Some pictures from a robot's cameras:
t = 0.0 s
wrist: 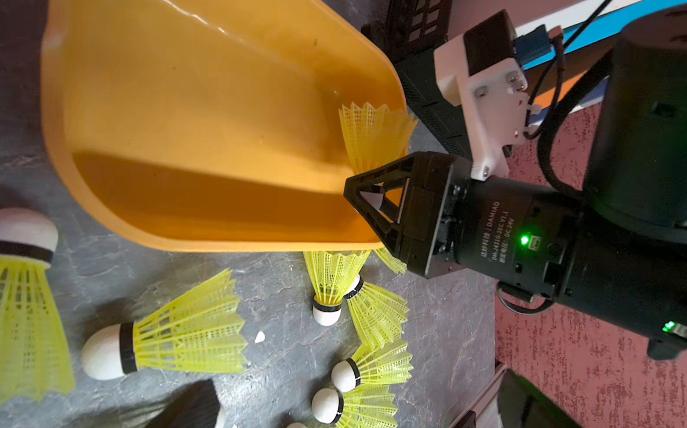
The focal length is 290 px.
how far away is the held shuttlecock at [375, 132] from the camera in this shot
0.235 metres.

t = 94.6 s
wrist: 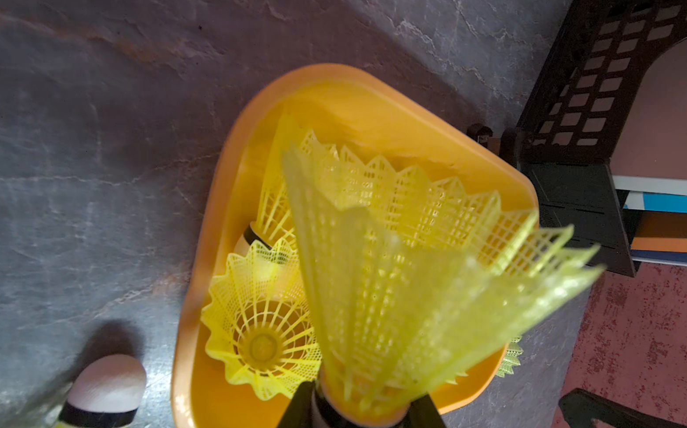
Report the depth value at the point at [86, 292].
0.136 metres.

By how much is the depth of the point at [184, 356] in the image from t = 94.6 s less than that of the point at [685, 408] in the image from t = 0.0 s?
0.393 metres.

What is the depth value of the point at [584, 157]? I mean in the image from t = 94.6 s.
0.246 metres.

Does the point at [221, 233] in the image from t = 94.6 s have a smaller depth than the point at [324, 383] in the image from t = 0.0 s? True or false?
True.

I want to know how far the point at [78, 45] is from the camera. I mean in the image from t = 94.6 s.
0.124 metres.

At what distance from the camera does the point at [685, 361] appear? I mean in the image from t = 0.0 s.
0.495 metres.

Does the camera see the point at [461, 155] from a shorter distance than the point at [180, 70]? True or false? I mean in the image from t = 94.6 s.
False.

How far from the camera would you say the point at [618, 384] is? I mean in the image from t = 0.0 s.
0.556 metres.

